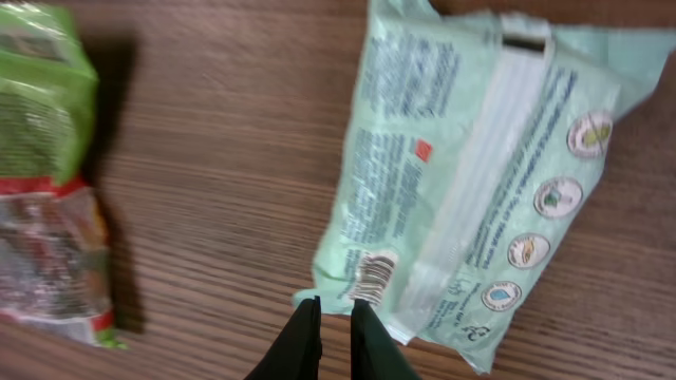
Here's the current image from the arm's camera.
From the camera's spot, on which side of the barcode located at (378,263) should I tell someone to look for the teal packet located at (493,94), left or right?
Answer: Right.
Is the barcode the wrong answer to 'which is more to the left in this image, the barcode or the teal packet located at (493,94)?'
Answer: No.
